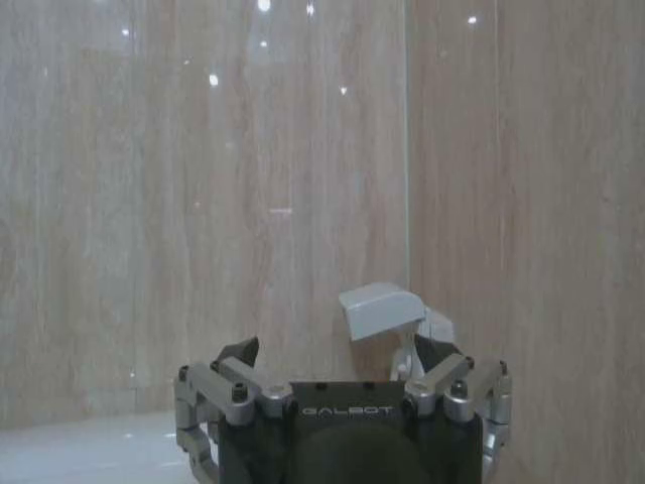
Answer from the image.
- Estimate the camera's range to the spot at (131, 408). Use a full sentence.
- The spot at (131, 408) sits 47.1 cm from the camera.
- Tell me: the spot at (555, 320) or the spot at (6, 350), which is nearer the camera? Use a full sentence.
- Looking at the spot at (555, 320) and the spot at (6, 350), the camera sits closer to the spot at (555, 320).
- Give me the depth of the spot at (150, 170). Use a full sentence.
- In camera coordinates, the spot at (150, 170) has a depth of 50.3 cm.
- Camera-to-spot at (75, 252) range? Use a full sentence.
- Measured from the camera, the spot at (75, 252) is 48.4 cm away.
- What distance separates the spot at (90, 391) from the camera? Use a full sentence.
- Along the camera's viewing axis, the spot at (90, 391) is 46.9 cm out.
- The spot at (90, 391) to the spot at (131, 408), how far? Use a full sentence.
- Between the spot at (90, 391) and the spot at (131, 408), the distance is 6.2 cm.
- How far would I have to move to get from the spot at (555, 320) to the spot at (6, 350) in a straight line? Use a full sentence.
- The straight-line distance between the spot at (555, 320) and the spot at (6, 350) is 71.0 cm.
